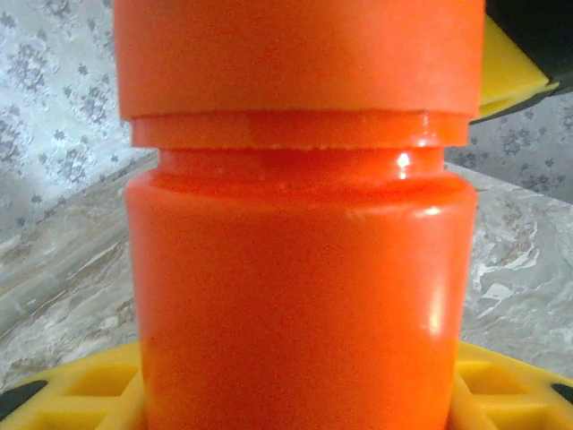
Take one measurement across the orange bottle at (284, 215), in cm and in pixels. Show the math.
True size ≈ 5.1 cm
Edge pixels: (128, 215), (473, 215)
Size in the image = 473 − 128 = 345 px
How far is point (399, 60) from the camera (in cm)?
4.2
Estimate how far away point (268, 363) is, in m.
0.05
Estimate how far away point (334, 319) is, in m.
0.04
